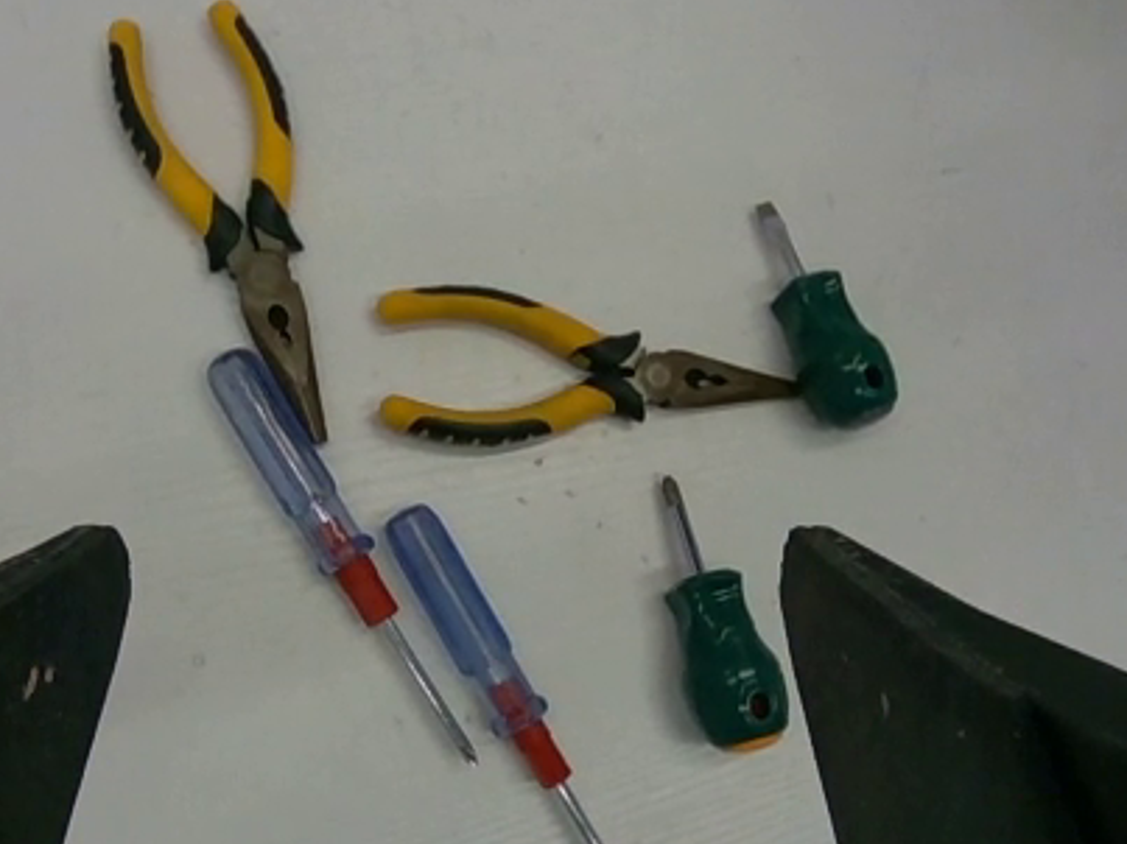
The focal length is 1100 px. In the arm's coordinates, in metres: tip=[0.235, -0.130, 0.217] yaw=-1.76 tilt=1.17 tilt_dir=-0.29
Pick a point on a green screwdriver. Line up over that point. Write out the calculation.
Green screwdriver: pixel (731, 666)
Where the gripper would land: (322, 654)
Offset right in the picture ≈ 0.131 m
Offset up in the picture ≈ -0.004 m
Picture right, in the arm's axes = (cos(yaw), sin(yaw)) = (cos(-1.76), sin(-1.76)) = (-0.188, -0.982)
Picture up, in the arm's axes = (-sin(yaw), cos(yaw)) = (0.982, -0.188)
Move = offset right × picture right + offset up × picture up = 0.131 × (-0.188, -0.982) + (-0.004) × (0.982, -0.188) = (-0.029, -0.128) m
Goal = tip + move = (0.235, -0.130) + (-0.029, -0.128) = (0.206, -0.258) m
Distance to move = √((-0.029)² + (-0.128)²) = 0.131 m
Lined up already (within 0.02 m)? 0.131 ≥ 0.02, so no
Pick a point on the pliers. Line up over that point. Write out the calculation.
Pliers: pixel (247, 247)
Where the gripper would land: (322, 654)
Offset right in the picture ≈ -0.031 m
Offset up in the picture ≈ 0.135 m
Picture right, in the arm's axes = (cos(yaw), sin(yaw)) = (cos(-1.76), sin(-1.76)) = (-0.188, -0.982)
Picture up, in the arm's axes = (-sin(yaw), cos(yaw)) = (0.982, -0.188)
Move = offset right × picture right + offset up × picture up = -0.031 × (-0.188, -0.982) + 0.135 × (0.982, -0.188) = (0.138, 0.005) m
Goal = tip + move = (0.235, -0.130) + (0.138, 0.005) = (0.373, -0.125) m
Distance to move = √(0.138² + 0.005²) = 0.138 m
Lined up already (within 0.02 m)? 0.138 ≥ 0.02, so no
